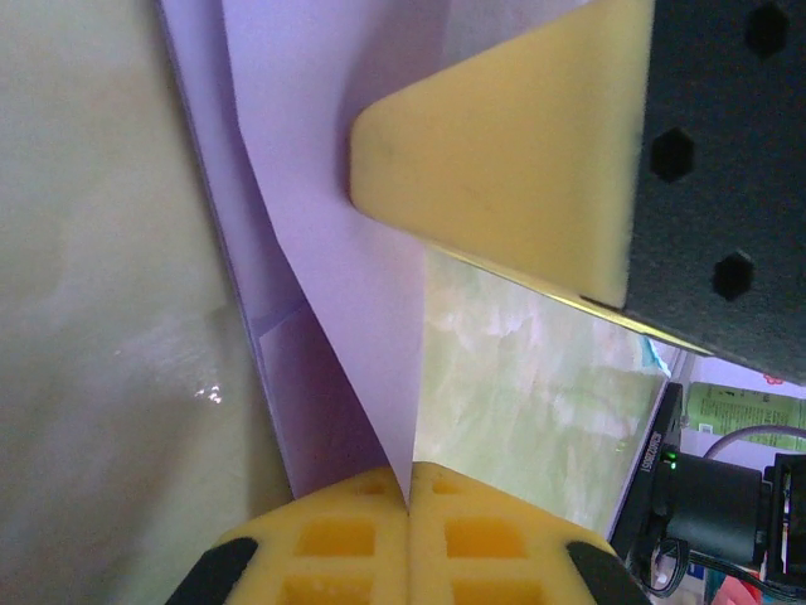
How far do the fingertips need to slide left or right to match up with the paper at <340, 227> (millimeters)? 11 to the left
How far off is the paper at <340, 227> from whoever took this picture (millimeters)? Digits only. 75
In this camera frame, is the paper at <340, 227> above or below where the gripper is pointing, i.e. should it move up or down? up
